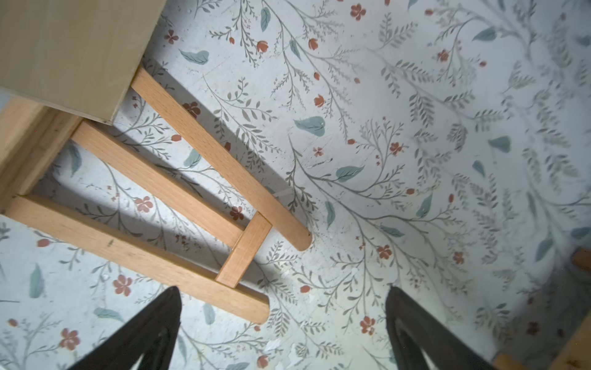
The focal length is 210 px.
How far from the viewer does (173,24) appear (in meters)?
0.202

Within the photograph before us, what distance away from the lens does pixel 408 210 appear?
23.0 cm

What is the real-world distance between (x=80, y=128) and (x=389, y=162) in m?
0.297

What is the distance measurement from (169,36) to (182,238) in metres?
0.184

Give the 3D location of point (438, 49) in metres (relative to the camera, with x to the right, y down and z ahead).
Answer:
(0.173, -0.139, 0.234)

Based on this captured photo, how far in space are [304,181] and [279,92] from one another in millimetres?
89

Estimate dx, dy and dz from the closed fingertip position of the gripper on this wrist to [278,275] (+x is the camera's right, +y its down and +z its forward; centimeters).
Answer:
(-0.8, 4.0, 12.0)

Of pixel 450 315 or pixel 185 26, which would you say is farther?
pixel 450 315

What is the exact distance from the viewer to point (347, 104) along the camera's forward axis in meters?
0.222

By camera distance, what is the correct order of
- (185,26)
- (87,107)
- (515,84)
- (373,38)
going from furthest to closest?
(515,84) → (373,38) → (185,26) → (87,107)

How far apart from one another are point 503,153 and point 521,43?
0.124 m

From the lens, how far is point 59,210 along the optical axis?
17.1 cm

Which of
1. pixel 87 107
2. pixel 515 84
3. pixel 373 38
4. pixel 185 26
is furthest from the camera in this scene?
pixel 515 84

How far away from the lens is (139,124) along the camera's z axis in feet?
0.651

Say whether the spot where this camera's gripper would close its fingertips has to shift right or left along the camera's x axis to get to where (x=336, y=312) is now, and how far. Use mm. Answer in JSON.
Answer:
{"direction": "right", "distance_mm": 54}

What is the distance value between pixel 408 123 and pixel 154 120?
0.265m

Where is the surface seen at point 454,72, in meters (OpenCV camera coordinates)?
(0.193, -0.116, 0.236)

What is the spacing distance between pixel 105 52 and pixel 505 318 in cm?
47.3

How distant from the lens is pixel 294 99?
0.215 m

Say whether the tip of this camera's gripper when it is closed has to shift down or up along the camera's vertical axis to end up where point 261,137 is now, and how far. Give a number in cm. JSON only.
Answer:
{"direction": "up", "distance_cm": 9.2}

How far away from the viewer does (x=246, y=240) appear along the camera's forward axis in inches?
7.14

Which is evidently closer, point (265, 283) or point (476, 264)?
point (265, 283)

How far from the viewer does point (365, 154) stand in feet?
0.737

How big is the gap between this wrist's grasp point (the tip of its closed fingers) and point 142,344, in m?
0.055

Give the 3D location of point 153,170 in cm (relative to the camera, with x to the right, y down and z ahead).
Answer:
(-11.9, -0.9, 18.6)

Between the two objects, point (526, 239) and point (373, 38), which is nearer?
point (373, 38)

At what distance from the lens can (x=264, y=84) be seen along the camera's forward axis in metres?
0.212
